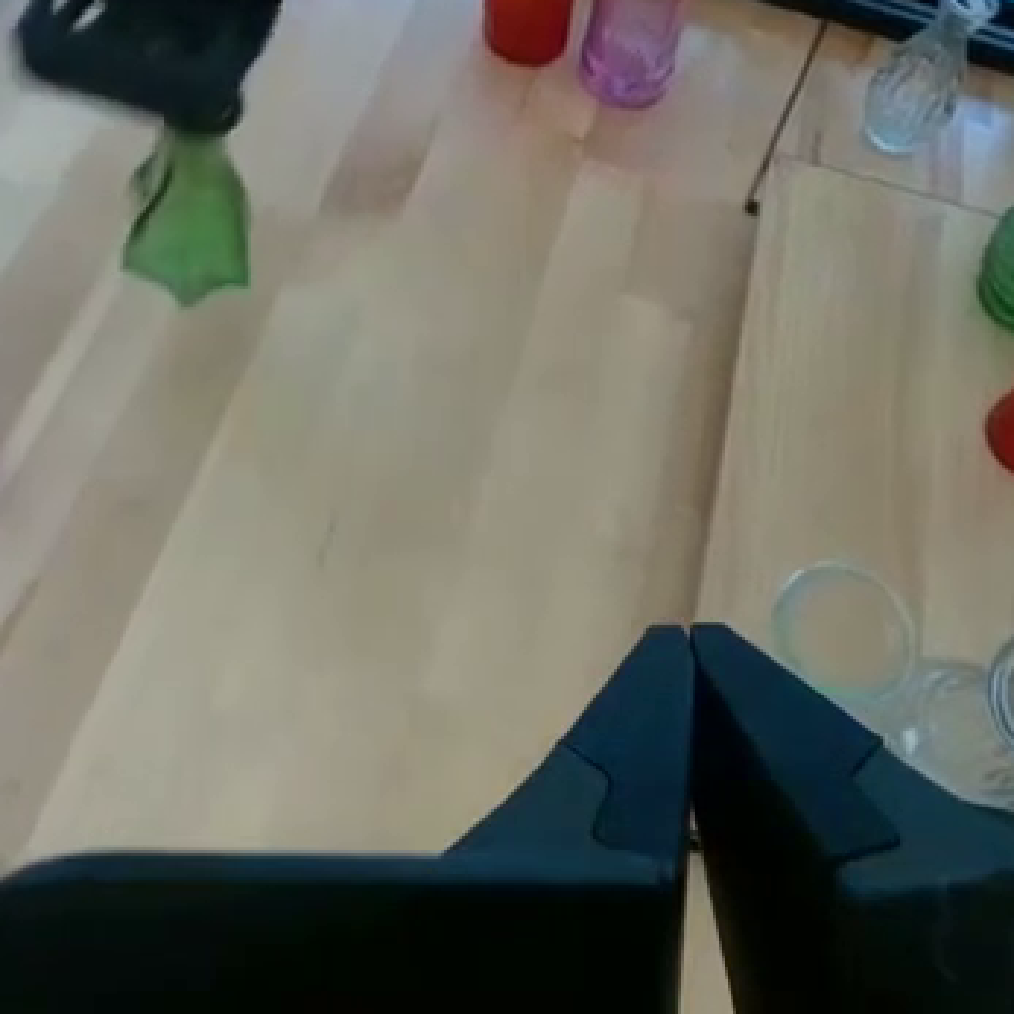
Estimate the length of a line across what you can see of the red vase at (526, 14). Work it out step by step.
Actual size ≈ 5.6 cm
Edges: (486, 14), (571, 14)
Apparent size = 571 - 486 = 85 px
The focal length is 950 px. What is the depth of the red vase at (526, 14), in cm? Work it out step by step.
Depth = focal length · actual size / apparent size = 950 · 5.6 / 85 = 62.6 cm
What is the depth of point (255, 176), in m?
0.56
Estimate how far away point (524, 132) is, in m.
0.62
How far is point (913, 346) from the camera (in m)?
0.53
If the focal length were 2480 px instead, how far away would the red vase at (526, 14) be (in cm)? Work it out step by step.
Depth = focal length · actual size / apparent size = 2480 · 5.6 / 85 = 163.4 cm
